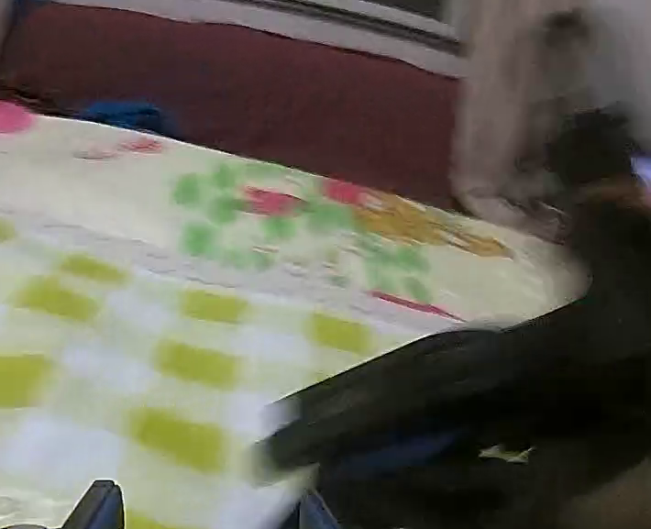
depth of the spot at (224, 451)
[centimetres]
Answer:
36.1 centimetres.
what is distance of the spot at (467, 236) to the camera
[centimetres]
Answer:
111.0 centimetres.
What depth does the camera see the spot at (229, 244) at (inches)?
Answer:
28.9 inches.
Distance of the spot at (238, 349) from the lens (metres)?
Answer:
0.501 metres.
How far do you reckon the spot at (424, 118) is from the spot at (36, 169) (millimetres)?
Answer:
1568 millimetres.
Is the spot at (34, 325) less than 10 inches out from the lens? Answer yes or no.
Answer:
No.
